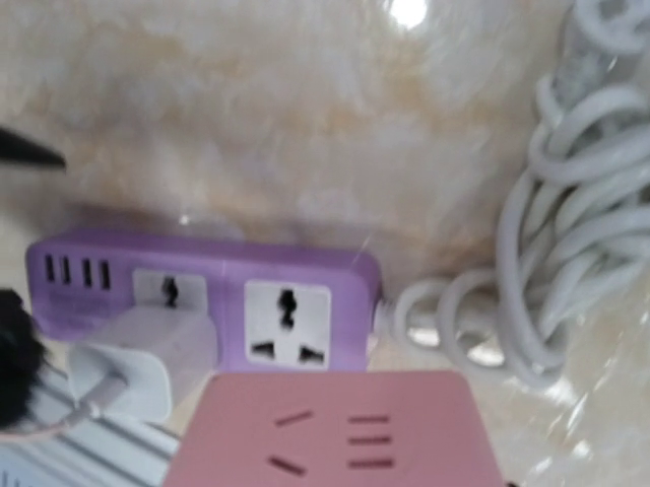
**Question:** What depth does the camera see pixel 109,462 at? Give it in centimetres. Digits only.
**Answer:** 27.7

**Question:** What depth does the camera see pixel 291,312 at? Give it in centimetres. Digits only.
**Answer:** 19.5

**Question:** Between pixel 473,365 and pixel 64,125, how far is it? Give it in centimetres. Digits only.
**Answer:** 21.4

**Question:** Estimate the distance between the camera and pixel 115,124. Give it in centimetres. Digits only.
**Answer:** 22.7

